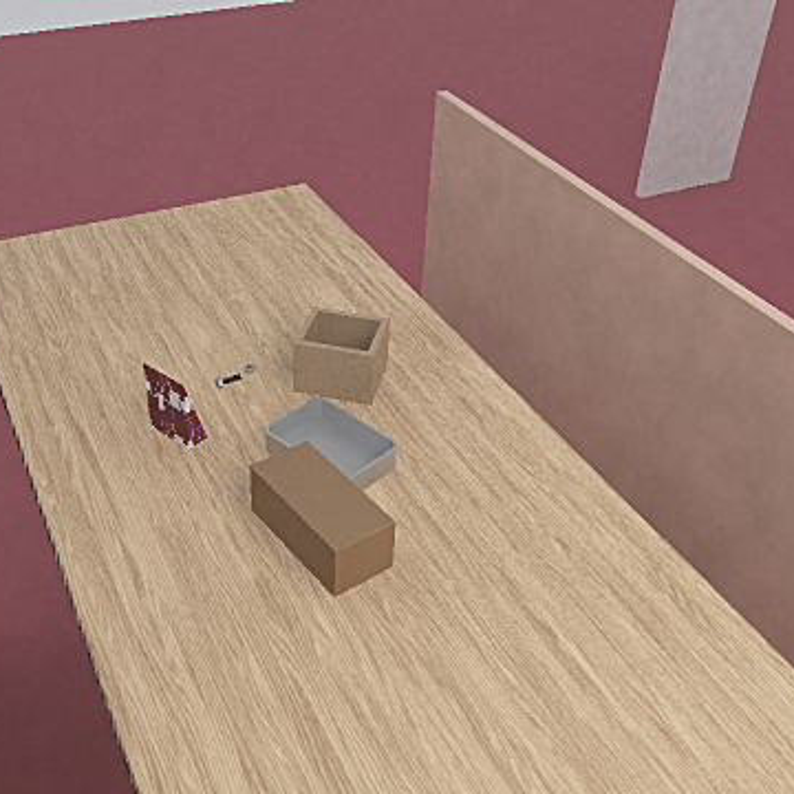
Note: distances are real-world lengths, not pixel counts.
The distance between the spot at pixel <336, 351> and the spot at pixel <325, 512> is 268 millimeters.
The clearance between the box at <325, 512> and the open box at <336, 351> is 159 millimeters.
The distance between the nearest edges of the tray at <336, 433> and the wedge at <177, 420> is 71 millimeters.
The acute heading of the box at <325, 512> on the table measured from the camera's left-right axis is 51 deg.
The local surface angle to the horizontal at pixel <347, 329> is 90 deg.
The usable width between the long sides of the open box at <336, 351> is 69 millimeters.
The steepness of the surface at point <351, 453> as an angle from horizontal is 0 deg.
